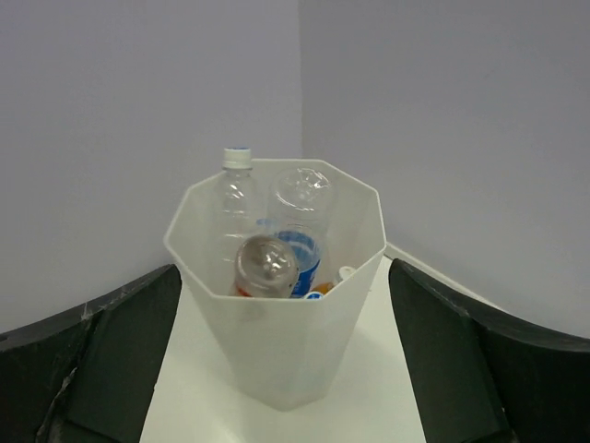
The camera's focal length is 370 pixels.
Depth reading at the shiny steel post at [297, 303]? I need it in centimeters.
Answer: not in this picture
Point to any walls, then give the depth in centimeters.
Answer: [295, 92], 70.8 cm
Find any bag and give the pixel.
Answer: no bag in view
